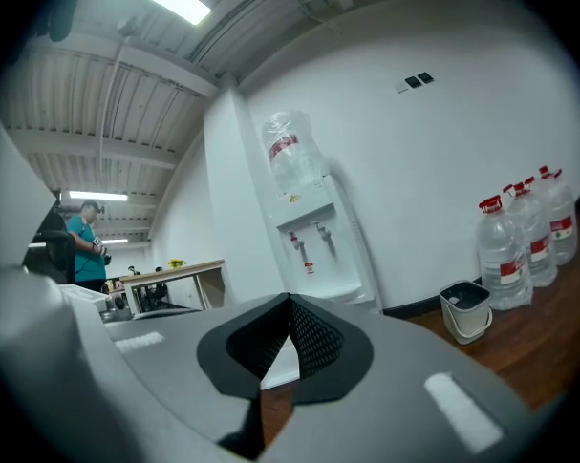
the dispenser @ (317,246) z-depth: 532 millimeters
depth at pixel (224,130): 1106 millimeters
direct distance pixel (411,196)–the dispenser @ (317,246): 640 millimeters
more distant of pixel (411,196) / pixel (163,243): pixel (163,243)
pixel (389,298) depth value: 727 millimeters
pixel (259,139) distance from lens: 1194 millimeters
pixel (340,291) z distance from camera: 458 millimeters
